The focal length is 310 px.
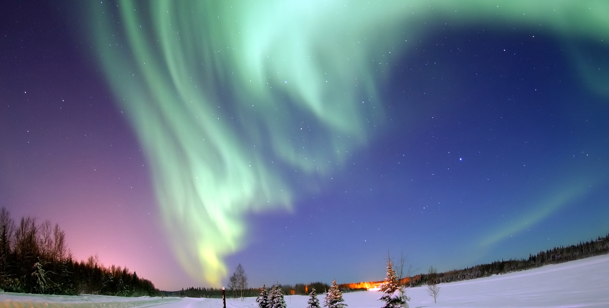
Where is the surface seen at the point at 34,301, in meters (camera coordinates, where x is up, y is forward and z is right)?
(-9.67, 20.54, -17.66)

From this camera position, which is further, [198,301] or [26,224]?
[198,301]

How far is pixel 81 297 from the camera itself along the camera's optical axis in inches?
1464

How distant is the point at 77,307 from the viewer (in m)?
25.7

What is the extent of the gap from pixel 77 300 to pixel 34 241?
27.9m

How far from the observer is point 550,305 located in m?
21.7

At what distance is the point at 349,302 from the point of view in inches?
2162

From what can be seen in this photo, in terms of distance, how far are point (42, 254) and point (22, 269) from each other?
1188 centimetres

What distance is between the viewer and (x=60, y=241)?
189ft

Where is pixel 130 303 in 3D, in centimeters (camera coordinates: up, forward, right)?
(-2112, 4411, -2445)

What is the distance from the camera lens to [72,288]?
51836mm

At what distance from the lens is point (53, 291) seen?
43293mm

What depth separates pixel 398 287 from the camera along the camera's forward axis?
24.0 metres

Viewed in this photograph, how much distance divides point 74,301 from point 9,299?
13.2 m

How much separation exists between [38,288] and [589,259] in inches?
4259

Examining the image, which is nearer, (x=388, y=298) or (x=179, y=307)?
(x=388, y=298)

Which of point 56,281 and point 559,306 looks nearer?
point 559,306

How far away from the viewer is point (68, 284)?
5223 cm

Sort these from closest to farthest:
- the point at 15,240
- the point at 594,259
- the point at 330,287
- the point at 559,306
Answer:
the point at 559,306
the point at 330,287
the point at 15,240
the point at 594,259

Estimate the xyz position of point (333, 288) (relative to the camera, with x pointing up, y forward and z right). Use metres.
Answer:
(-12.95, 30.09, 2.87)

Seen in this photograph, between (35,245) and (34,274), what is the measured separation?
35.9 ft

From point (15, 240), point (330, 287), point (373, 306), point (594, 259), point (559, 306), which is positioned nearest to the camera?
point (559, 306)

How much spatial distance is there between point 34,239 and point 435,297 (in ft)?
200
